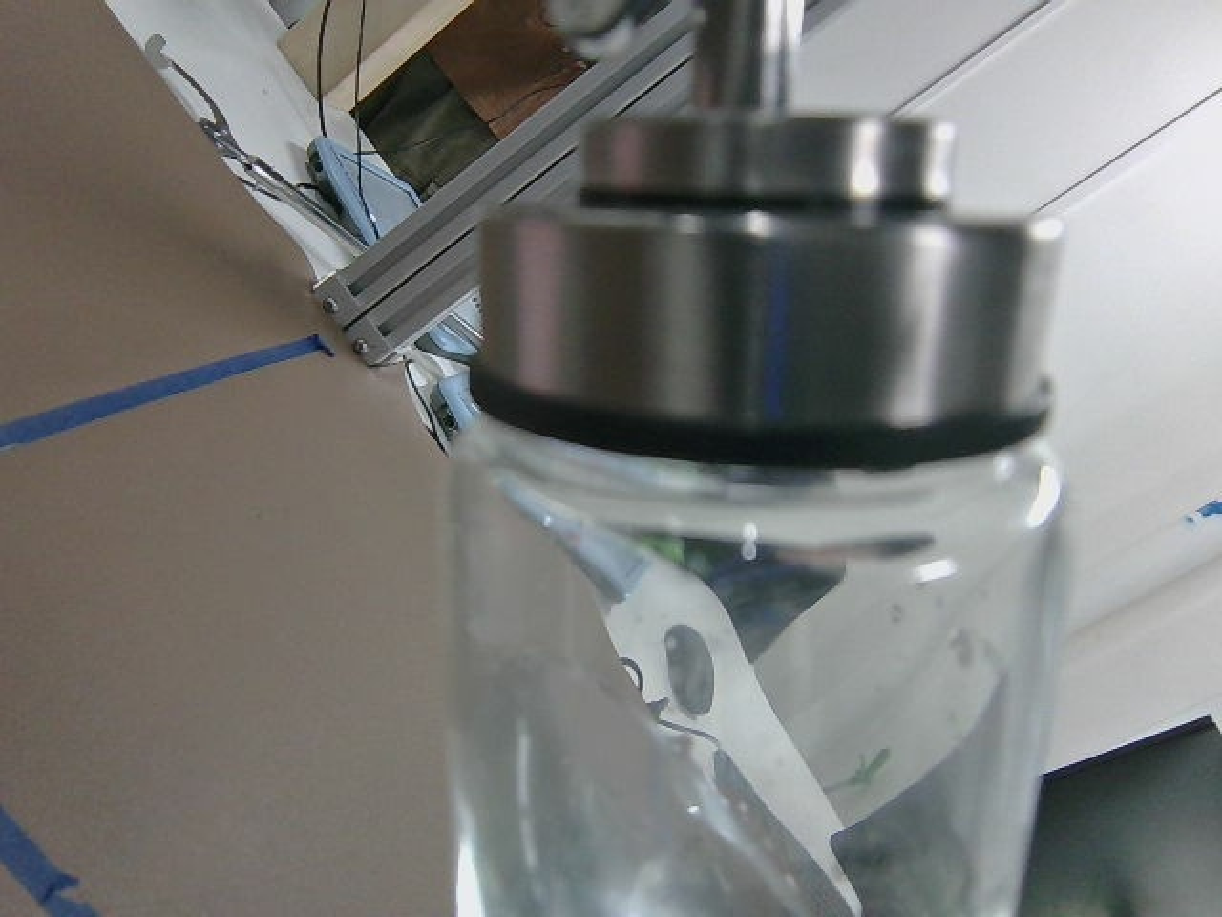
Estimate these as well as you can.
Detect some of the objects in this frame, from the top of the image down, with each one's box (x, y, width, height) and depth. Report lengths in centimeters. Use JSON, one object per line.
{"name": "aluminum extrusion bar", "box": [315, 0, 378, 365], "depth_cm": 57.2}
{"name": "metal pliers", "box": [143, 34, 224, 220], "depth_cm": 84.5}
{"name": "blue tape strip", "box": [0, 336, 334, 115], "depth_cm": 35.3}
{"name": "blue tape strip", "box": [0, 806, 99, 111], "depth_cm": 24.6}

